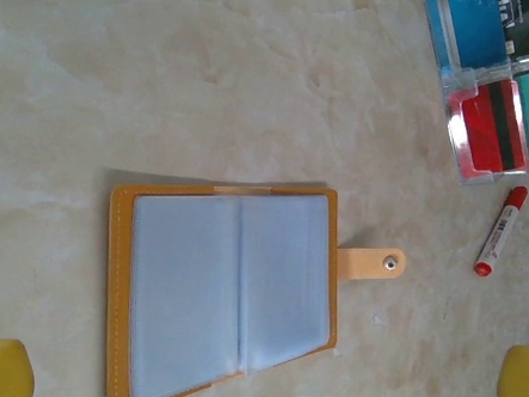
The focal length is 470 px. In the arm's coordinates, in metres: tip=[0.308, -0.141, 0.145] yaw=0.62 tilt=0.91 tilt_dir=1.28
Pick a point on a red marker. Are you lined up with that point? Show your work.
Red marker: pixel (487, 260)
Where the gripper would land if lowered straight down: (27, 292)
Error right in the picture ≈ 0.435 m
Error up in the picture ≈ -0.009 m (measured parallel to the ground, though from here the point appears above the landing spot)
Picture right, in the arm's axes = (cos(yaw), sin(yaw)) = (cos(0.62), sin(0.62)) = (0.814, 0.581)
Picture up, in the arm's axes = (-sin(yaw), cos(yaw)) = (-0.581, 0.814)
Move = error right * picture right + error up * picture up = 0.435 * (0.814, 0.581) + (-0.009) * (-0.581, 0.814) = (0.359, 0.245) m
New position = tip + move = (0.308, -0.141) + (0.359, 0.245) = (0.667, 0.104) m
Distance to move = sqrt(0.359^2 + 0.245^2) = 0.435 m
Lined up (within 0.02 m)? 0.435 >= 0.02, so no
